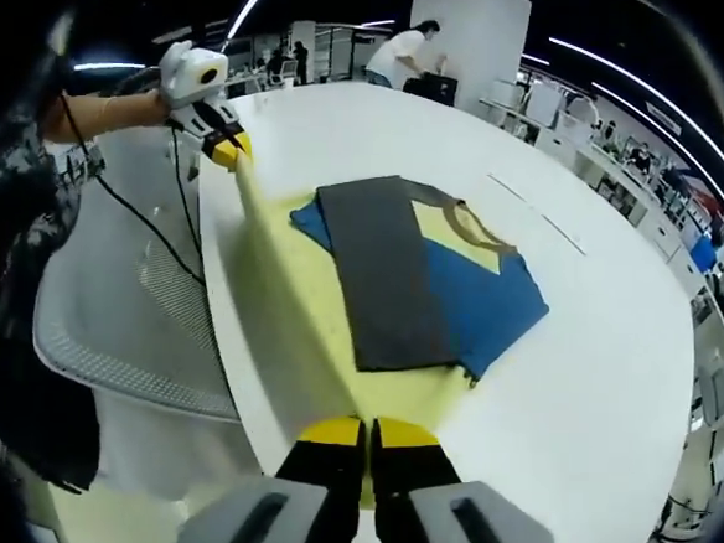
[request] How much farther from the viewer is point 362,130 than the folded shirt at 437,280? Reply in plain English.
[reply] Something like 359 mm.
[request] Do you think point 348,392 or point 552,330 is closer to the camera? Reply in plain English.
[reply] Point 348,392 is closest.
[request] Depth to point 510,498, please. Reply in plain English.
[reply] 127 mm.
